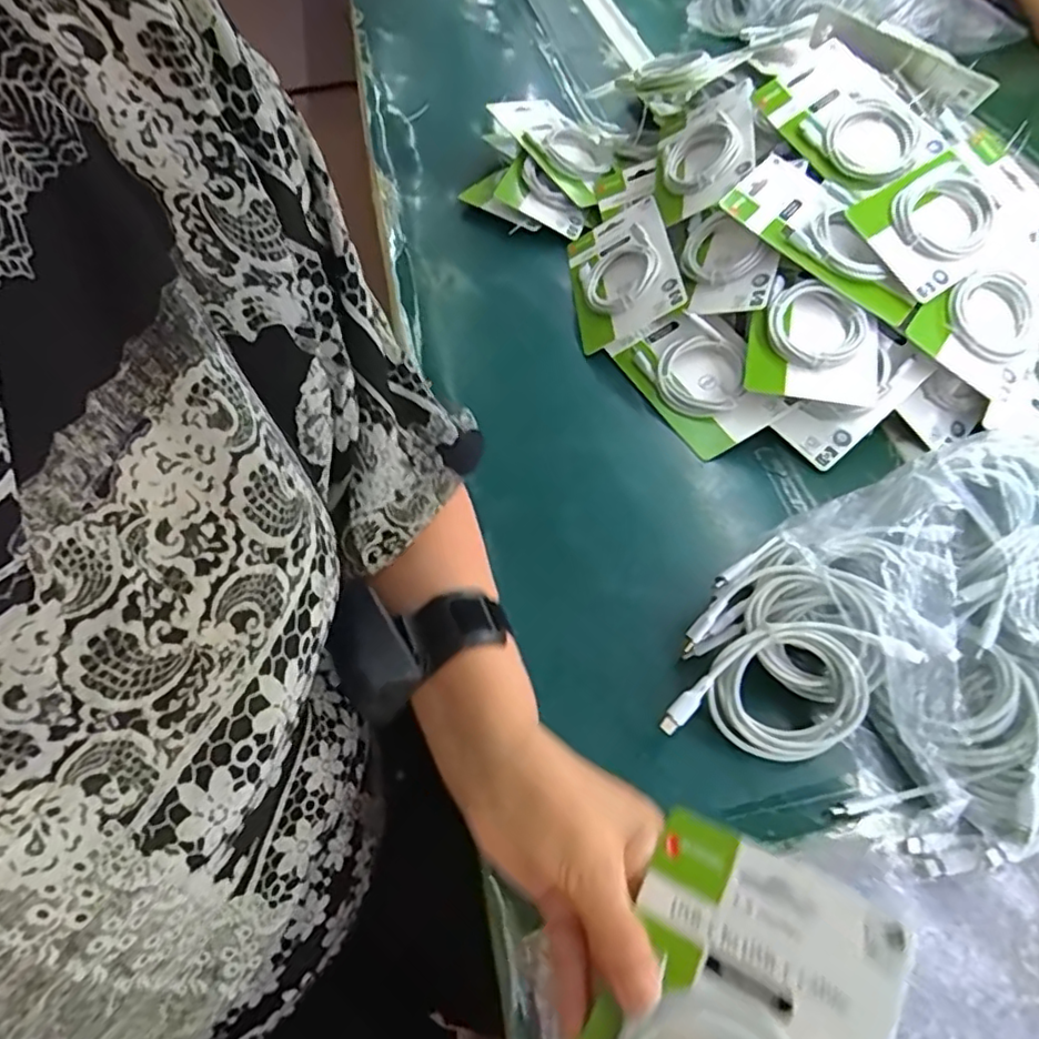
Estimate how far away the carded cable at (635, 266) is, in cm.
64.6
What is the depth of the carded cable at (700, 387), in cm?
58.2
